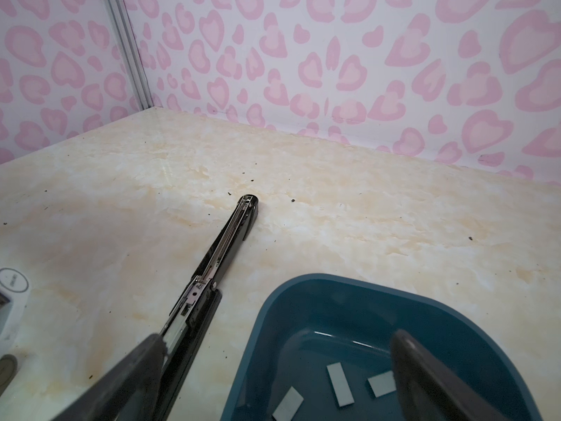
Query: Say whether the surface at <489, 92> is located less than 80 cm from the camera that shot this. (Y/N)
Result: Y.
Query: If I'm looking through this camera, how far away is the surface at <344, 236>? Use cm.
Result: About 32.1 cm.
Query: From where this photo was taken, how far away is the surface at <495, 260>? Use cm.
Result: About 29.4 cm.
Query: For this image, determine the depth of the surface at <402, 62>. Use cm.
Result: About 44.7 cm.
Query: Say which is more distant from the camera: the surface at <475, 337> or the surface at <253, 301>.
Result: The surface at <253, 301>.
